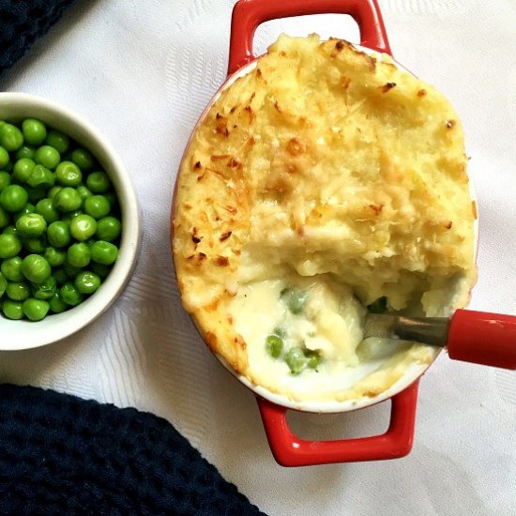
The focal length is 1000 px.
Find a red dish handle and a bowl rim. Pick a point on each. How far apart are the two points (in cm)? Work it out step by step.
Red dish handle: at (341, 447), depth ~ 37.0 cm
Bowl rim: at (284, 398), depth ~ 35.9 cm
Offset in the image plane ~ 2.9 cm
Depth offset = 37.0 - 35.9 = 1.1 cm
Total distance = sqrt(offset in the image plane**2 + depth offset**2) = sqrt(2.9**2 + 1.1**2) = 3.1 cm
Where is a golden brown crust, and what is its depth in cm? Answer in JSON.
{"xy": [309, 174], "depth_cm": 34.6}
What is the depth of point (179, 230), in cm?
34.8
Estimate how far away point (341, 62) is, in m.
0.347
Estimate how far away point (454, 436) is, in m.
0.421
